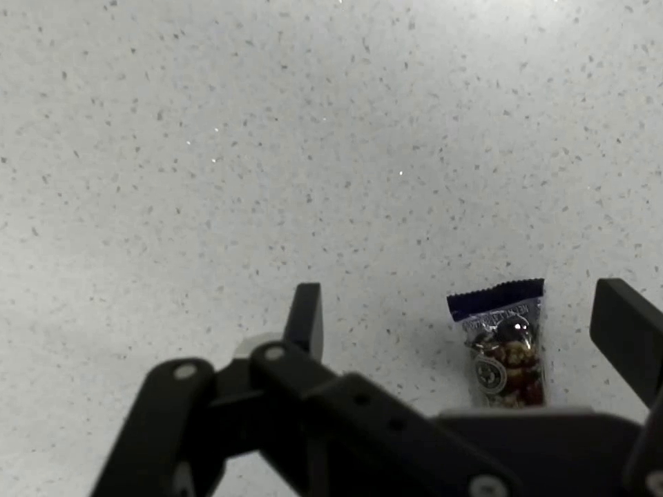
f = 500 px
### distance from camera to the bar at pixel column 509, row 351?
0.240 m.

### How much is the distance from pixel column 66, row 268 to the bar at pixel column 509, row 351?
0.229 m.

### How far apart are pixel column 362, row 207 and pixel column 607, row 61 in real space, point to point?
0.128 m.

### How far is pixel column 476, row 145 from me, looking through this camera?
0.232 m.

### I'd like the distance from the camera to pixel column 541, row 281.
0.232 m.

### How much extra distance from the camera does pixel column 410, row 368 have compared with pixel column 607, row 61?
0.049 m.

